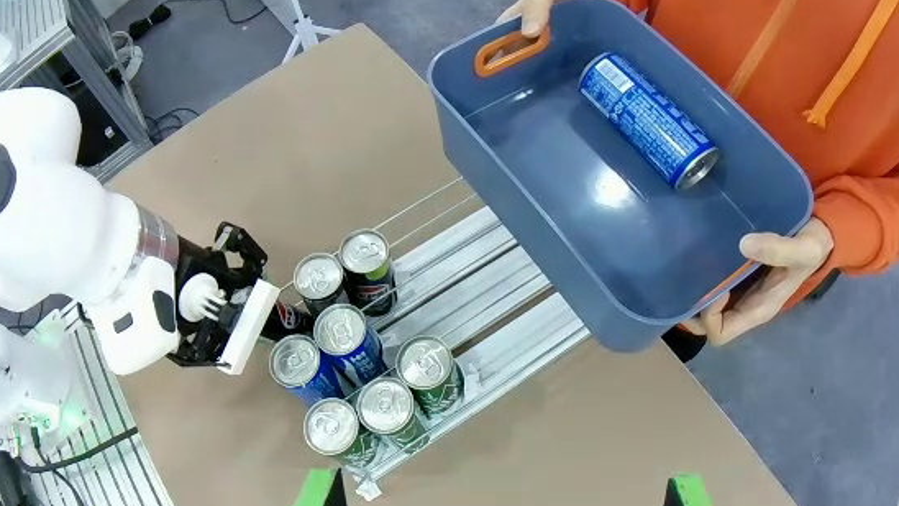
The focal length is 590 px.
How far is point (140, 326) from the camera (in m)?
0.38
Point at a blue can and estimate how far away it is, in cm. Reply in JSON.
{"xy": [653, 125], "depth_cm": 46.7}
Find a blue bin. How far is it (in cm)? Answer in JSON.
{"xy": [635, 253], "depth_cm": 49.1}
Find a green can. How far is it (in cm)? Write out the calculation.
Location: (333, 429)
Edge pixels: (330, 456), (353, 409)
Size in the image = √((353 - 330)² + (456 - 409)²) = 52 px
Physical size ≈ 4.8 cm
Depth = focal length · physical size / size in the image = 590 · 4.8 / 52 = 54.5 cm
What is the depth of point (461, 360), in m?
0.67
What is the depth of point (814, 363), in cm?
159.8
